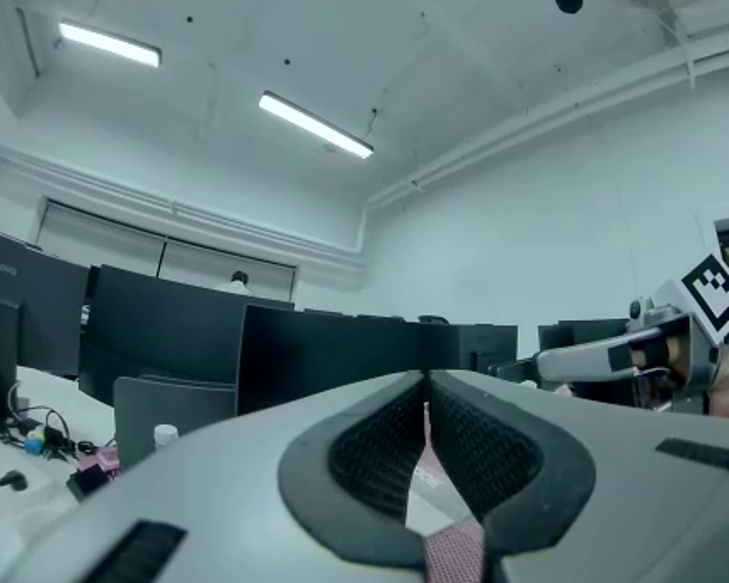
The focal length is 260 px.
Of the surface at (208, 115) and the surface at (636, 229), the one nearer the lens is the surface at (636, 229).
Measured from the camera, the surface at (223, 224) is 2.75 m away.
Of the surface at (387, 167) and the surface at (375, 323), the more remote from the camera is the surface at (387, 167).
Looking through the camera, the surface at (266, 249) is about 3.25 m away.
